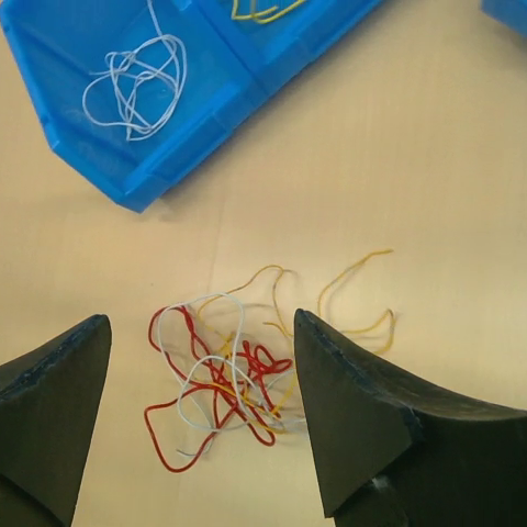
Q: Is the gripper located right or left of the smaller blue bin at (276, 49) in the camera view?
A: left
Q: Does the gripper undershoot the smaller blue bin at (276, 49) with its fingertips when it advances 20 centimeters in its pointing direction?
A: yes
